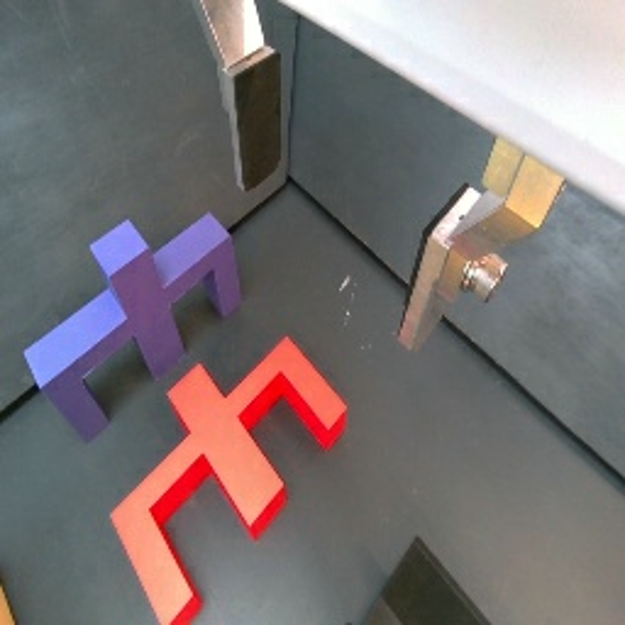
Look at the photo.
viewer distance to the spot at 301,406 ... 30.0 centimetres
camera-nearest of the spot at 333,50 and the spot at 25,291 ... the spot at 25,291
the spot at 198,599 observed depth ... 24.3 centimetres
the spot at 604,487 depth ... 28.6 centimetres
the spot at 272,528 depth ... 27.3 centimetres
